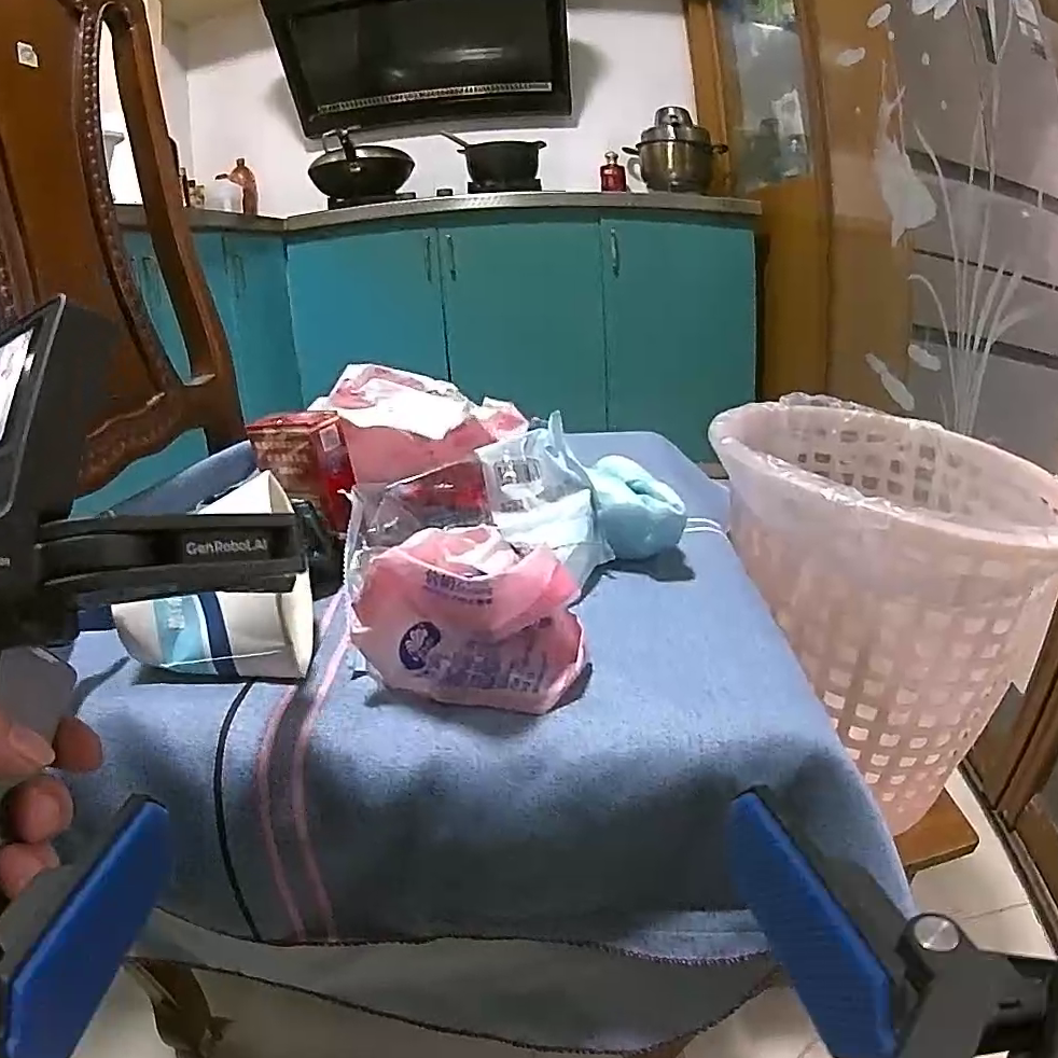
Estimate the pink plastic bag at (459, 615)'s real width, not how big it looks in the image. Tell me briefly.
About 86 mm.
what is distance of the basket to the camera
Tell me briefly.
Roughly 265 mm from the viewpoint.
